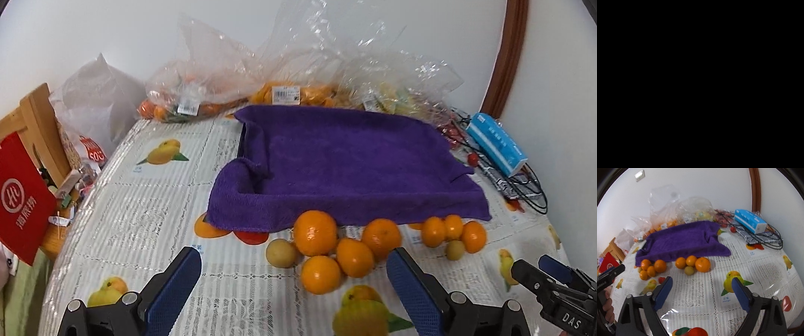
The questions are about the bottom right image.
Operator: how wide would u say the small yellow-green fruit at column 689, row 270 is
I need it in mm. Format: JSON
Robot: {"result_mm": 28}
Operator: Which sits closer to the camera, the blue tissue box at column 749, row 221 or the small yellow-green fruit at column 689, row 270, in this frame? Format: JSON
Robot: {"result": "small yellow-green fruit"}
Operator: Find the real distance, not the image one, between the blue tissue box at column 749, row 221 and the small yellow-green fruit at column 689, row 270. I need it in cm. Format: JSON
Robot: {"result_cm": 31.2}
